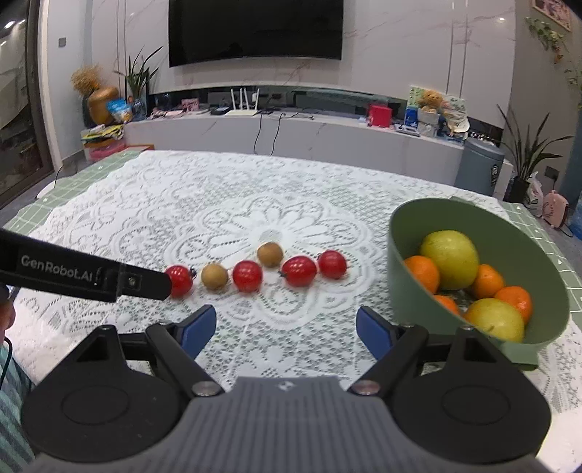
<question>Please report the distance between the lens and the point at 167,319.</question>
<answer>Depth: 23.1cm.</answer>
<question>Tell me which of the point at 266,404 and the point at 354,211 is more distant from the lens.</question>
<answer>The point at 354,211.</answer>
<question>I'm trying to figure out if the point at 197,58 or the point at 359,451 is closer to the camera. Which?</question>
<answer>Pretty sure it's the point at 359,451.</answer>
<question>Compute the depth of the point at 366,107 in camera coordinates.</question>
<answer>Approximately 159.3cm.</answer>
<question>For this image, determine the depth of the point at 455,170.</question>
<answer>Maybe 137.6cm.</answer>
